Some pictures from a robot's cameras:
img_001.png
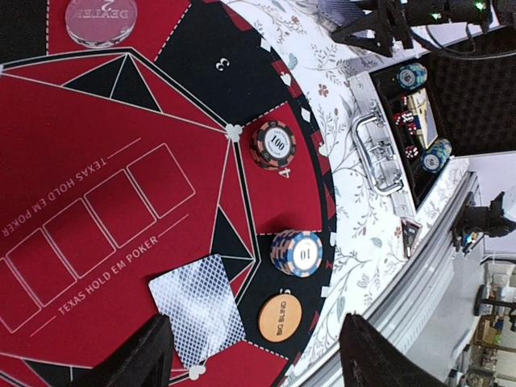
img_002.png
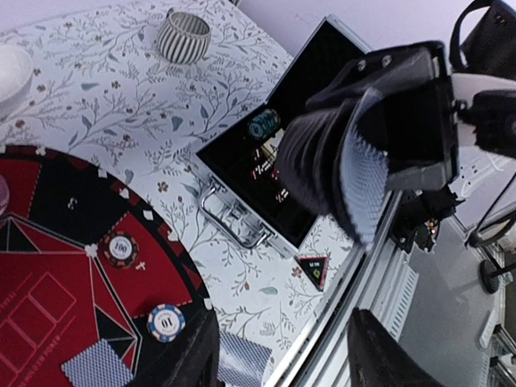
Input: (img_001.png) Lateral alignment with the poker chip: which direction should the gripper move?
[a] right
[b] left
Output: [b] left
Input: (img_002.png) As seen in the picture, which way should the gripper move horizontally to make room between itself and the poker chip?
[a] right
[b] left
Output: [a] right
